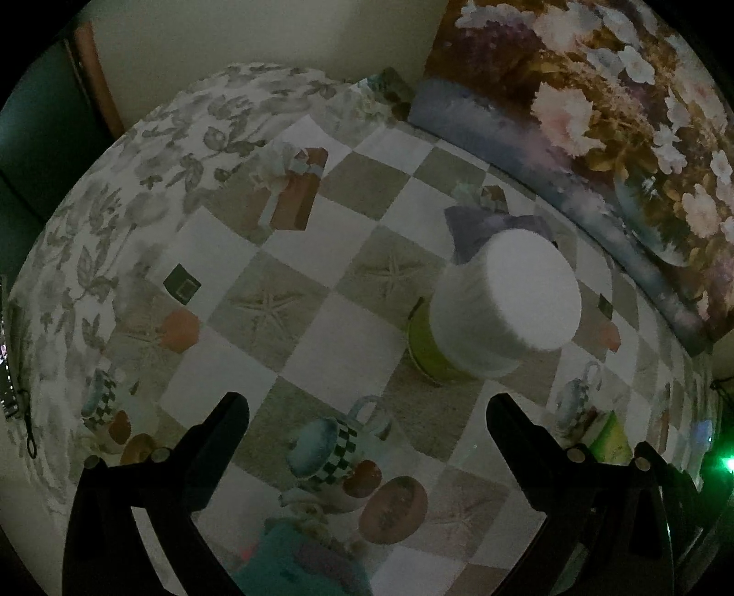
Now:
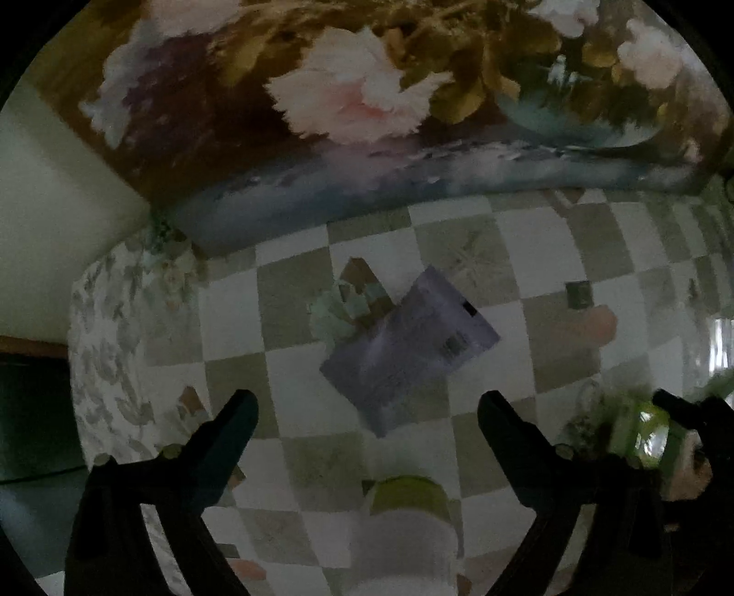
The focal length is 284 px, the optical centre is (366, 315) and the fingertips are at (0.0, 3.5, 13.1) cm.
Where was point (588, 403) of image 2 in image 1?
[591, 378]
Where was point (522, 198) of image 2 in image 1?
[593, 244]
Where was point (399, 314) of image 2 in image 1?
[515, 219]
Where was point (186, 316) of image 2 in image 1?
[361, 125]
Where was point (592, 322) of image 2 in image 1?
[607, 329]
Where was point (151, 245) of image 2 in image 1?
[371, 81]
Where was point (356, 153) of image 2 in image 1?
[542, 143]
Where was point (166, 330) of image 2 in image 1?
[340, 118]
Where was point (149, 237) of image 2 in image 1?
[373, 78]
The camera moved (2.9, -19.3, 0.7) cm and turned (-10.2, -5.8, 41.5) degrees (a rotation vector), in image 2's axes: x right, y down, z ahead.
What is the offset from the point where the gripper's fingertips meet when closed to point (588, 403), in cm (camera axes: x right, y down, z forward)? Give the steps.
Match in image 1: (591, 378)
Lens distortion: too large to triangulate
Depth ≈ 15.5 cm
Right of the camera ≈ 16.5 cm
Down from the camera ≈ 6.6 cm
Offset = (right, down, depth) − fingertips = (16.5, 6.6, 15.5) − (0.0, 3.5, 13.1) = (16.5, 3.1, 2.4) cm
Would closing now pinch that exact spot? no
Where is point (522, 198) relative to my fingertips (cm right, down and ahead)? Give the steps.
Match in image 1: (593, 244)
Lens distortion: too large to triangulate
Depth ≈ 18.1 cm
Right of the camera ≈ 12.1 cm
Down from the camera ≈ -9.0 cm
Offset = (right, down, depth) − fingertips = (12.1, -9.0, 18.1) − (0.0, 3.5, 13.1) = (12.1, -12.5, 5.0) cm
Would closing now pinch that exact spot? no
